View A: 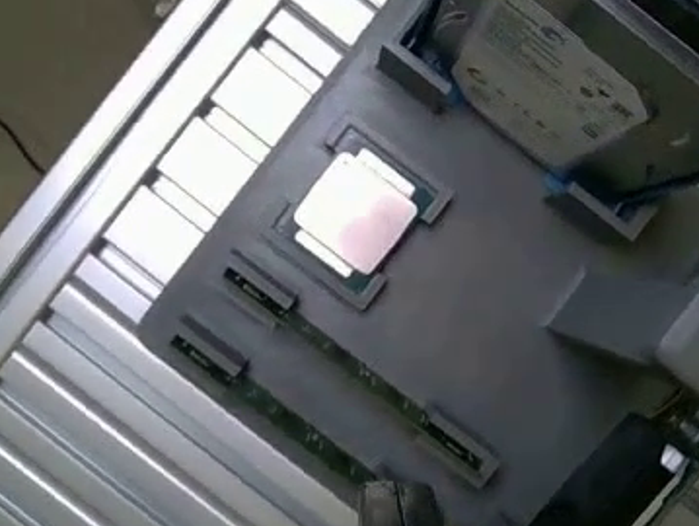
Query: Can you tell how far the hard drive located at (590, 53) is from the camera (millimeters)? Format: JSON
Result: {"result_mm": 220}
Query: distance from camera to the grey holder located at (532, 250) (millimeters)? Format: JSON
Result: {"result_mm": 341}
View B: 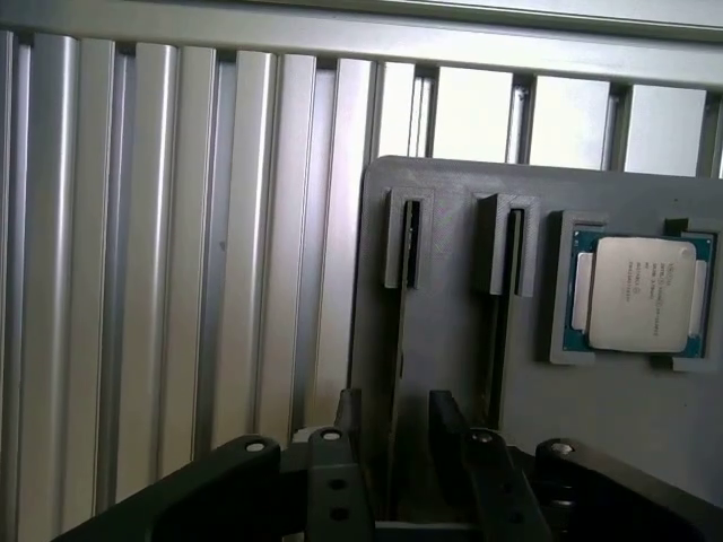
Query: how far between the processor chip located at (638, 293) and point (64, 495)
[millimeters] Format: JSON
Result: {"result_mm": 243}
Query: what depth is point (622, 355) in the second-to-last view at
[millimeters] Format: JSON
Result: {"result_mm": 249}
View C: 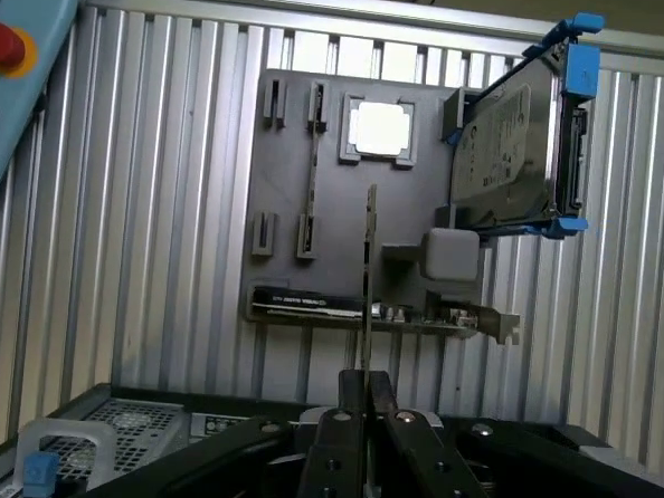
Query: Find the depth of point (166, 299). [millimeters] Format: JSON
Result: {"result_mm": 373}
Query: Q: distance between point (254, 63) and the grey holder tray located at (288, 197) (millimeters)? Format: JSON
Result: {"result_mm": 121}
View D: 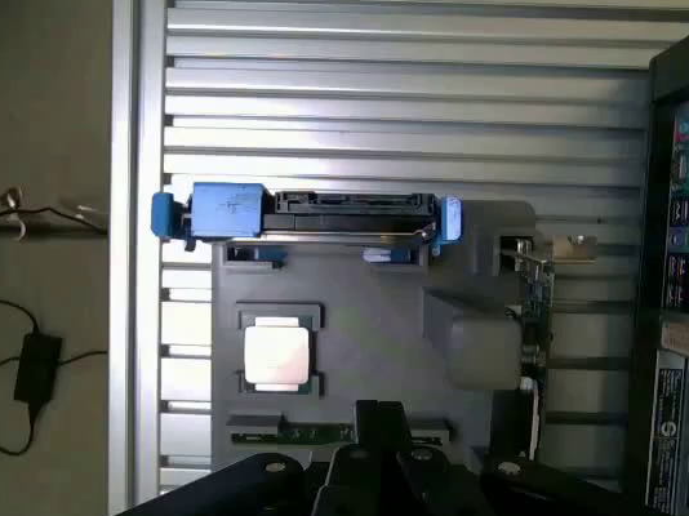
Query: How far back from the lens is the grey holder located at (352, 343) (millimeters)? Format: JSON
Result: {"result_mm": 343}
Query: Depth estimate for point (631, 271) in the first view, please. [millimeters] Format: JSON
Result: {"result_mm": 341}
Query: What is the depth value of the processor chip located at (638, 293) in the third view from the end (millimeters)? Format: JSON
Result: {"result_mm": 161}
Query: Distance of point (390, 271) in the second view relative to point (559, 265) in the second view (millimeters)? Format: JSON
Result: {"result_mm": 64}
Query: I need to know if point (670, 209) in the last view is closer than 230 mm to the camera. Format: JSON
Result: {"result": false}
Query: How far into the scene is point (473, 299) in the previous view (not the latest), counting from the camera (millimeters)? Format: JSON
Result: {"result_mm": 385}
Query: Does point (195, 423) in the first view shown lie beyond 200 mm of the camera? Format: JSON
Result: {"result": true}
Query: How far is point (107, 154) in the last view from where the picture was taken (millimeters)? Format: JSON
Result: {"result_mm": 1194}
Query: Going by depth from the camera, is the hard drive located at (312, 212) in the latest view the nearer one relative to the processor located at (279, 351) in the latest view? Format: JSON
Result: {"result": true}
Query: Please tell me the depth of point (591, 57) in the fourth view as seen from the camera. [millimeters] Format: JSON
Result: {"result_mm": 346}
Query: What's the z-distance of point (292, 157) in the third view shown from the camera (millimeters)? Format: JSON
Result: {"result_mm": 376}
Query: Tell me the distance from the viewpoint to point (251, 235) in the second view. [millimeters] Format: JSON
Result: {"result_mm": 181}
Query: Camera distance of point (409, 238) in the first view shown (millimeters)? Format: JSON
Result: {"result_mm": 340}
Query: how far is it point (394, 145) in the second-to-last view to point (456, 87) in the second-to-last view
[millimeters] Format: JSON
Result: {"result_mm": 88}
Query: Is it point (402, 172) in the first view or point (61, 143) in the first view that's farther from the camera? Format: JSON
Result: {"result": "point (61, 143) in the first view"}
